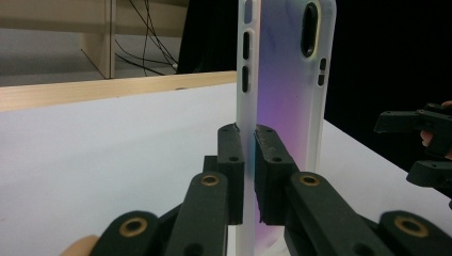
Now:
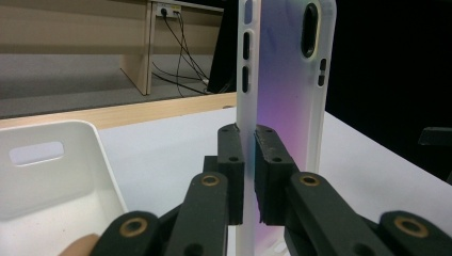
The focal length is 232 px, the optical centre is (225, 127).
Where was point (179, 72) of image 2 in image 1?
[146, 55]
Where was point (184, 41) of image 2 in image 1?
[150, 20]
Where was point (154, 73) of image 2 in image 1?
[118, 55]
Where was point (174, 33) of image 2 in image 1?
[138, 11]
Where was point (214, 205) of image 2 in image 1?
on the gripper
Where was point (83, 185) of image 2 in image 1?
out of view
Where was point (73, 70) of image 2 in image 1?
[22, 49]
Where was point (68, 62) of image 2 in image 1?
[17, 39]
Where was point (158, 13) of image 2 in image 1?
out of view
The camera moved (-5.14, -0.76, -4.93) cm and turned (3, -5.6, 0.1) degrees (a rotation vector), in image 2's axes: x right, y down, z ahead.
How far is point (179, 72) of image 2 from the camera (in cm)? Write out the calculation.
Same point in image 1: (146, 55)
Lens distortion: small
With the camera's turn undone = (146, 55) rotated by (-3, 5.6, -0.1) degrees = (171, 70)
Shift in x = 171 - 179 = -8 px, too small to triangulate
Depth ≈ 192.2 cm
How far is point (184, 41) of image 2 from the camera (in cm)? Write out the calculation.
Same point in image 1: (150, 20)
Lens distortion: small
With the camera's turn undone = (150, 20) rotated by (-3, 5.6, -0.1) degrees = (176, 37)
Shift in x = 176 - 184 = -8 px, too small to triangulate
Depth ≈ 167.8 cm
